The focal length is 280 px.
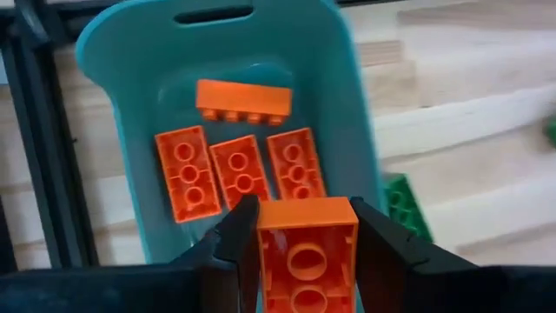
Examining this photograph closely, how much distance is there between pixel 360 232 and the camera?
85 millimetres

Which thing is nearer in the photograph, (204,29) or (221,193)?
(204,29)

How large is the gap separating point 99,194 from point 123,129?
0.078 metres

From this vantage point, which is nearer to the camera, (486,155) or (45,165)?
(45,165)

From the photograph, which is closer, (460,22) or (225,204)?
(225,204)

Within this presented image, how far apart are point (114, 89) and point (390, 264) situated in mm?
170

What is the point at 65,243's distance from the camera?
0.194 meters

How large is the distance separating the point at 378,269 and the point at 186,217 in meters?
0.155

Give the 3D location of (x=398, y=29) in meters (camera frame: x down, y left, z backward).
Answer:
(-0.114, -0.104, -0.246)

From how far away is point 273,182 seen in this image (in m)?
0.220

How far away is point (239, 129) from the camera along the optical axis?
0.722 ft

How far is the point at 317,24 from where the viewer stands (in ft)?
0.558

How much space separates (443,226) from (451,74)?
5.48 inches

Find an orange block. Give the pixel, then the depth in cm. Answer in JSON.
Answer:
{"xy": [306, 248], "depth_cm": 8.6}

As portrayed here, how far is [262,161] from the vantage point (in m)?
0.220

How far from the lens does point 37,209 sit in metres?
0.191

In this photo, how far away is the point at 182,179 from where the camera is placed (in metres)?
0.199

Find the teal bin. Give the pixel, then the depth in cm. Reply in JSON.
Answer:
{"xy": [356, 130], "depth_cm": 17.0}

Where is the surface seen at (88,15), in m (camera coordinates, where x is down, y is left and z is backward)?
(-0.101, 0.135, -0.195)
